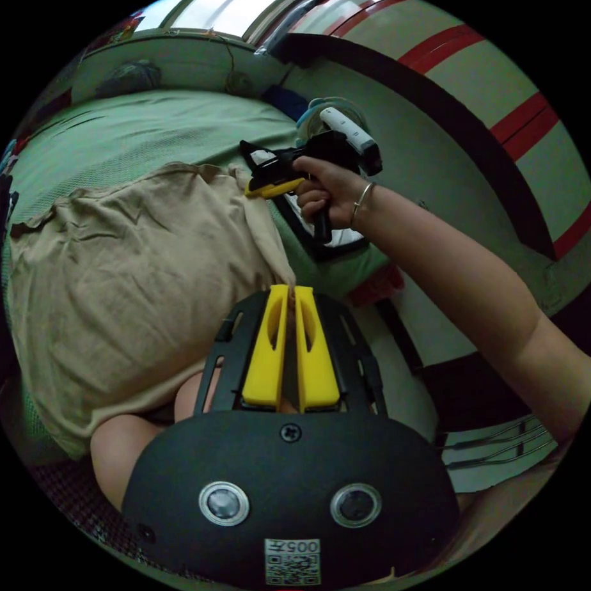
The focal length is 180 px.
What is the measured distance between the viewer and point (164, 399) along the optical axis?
0.182m

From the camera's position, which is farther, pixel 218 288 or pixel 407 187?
pixel 407 187

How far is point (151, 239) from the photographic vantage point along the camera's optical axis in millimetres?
232

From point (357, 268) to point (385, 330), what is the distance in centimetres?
119.0

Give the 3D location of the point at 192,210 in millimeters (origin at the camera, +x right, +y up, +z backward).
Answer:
(-197, 165, -292)

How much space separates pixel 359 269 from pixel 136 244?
22.17 inches

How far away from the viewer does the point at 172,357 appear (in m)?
0.203

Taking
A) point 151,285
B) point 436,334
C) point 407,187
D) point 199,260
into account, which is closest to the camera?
point 151,285

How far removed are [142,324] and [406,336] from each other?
176.4cm

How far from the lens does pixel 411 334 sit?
1.415m

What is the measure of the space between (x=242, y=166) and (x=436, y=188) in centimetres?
119.4

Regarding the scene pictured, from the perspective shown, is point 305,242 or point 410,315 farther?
point 410,315

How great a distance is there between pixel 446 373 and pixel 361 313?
3.680ft

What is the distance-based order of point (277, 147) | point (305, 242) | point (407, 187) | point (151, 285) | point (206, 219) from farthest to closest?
point (407, 187), point (277, 147), point (305, 242), point (206, 219), point (151, 285)

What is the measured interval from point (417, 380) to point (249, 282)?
6.785 ft

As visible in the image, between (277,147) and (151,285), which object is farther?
(277,147)

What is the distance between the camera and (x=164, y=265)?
0.749 feet

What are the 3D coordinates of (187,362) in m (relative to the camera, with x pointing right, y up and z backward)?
(-0.156, -0.097, -0.221)

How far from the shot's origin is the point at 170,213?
0.864 feet

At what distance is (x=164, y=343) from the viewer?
0.198 metres

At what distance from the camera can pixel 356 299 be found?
4.247 ft

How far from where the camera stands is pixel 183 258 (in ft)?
0.815

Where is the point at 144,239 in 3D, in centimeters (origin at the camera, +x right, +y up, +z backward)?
(-24.8, 9.3, -22.5)
